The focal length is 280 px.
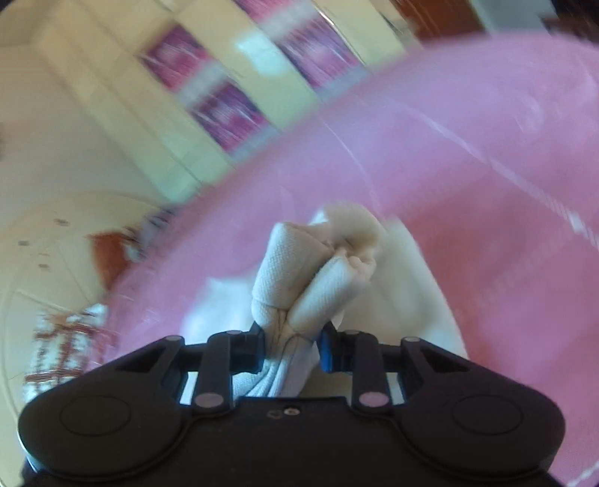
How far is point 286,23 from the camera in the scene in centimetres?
134.4

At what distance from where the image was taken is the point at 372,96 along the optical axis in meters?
0.70

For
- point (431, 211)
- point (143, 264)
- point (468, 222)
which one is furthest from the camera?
point (143, 264)

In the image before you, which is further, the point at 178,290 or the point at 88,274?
the point at 88,274

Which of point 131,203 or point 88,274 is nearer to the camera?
point 88,274

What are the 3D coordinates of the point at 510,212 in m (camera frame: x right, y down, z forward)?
(0.190, -0.037, 0.188)

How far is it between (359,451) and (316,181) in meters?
0.50

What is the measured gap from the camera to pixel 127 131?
5.526 feet

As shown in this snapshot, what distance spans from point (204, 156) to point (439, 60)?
168.0 cm

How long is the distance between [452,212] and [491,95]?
0.29 m

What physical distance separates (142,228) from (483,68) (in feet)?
5.58

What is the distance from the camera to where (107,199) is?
1426 millimetres

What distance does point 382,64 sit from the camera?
1.51 meters

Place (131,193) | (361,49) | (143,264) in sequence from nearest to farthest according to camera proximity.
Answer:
(143,264) → (361,49) → (131,193)

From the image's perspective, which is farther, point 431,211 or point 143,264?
point 143,264

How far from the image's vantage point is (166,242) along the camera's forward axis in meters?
1.14

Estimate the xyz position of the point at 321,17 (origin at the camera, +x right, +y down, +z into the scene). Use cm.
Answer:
(18.2, -155.0, 131.8)

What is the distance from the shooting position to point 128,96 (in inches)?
60.11

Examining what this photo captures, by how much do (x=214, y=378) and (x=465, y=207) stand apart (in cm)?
26.3

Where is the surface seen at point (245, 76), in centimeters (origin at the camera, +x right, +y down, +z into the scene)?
(-31.9, -117.9, 155.1)

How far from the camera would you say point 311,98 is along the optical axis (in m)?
1.66

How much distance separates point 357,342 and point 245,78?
1.93m

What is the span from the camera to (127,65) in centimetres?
138.3
